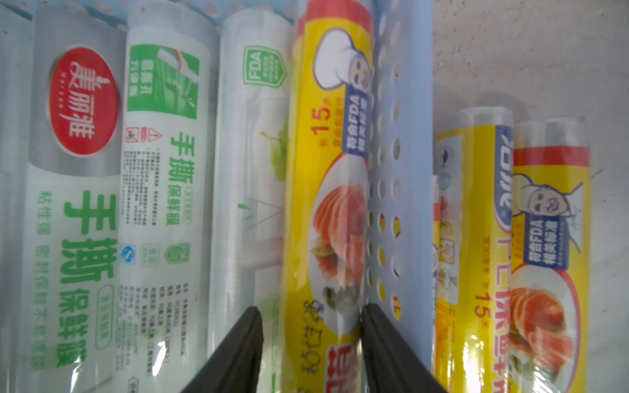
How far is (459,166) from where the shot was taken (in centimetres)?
12.6

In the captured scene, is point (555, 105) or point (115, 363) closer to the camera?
point (115, 363)

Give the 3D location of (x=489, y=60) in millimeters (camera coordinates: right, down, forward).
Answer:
(131, -90, 160)

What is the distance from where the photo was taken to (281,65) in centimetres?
11.2

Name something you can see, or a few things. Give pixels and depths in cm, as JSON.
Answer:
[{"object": "light-blue basket", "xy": [402, 102], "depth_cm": 8.0}]

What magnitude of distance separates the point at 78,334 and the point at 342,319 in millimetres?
141

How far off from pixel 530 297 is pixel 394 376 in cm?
11.2

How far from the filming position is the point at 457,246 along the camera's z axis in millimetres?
125

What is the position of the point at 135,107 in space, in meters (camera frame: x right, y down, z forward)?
(-0.088, -0.040, 0.110)

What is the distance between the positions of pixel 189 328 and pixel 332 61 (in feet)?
0.460

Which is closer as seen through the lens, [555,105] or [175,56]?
[175,56]

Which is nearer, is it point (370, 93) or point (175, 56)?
point (370, 93)

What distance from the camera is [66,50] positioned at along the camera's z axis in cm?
11.6

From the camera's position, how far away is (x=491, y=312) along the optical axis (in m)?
0.118

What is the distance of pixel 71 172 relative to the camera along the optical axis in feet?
0.378

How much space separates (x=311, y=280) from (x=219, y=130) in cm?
8.3

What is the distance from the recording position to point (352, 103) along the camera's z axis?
0.277 ft

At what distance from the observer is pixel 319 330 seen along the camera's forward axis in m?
0.079
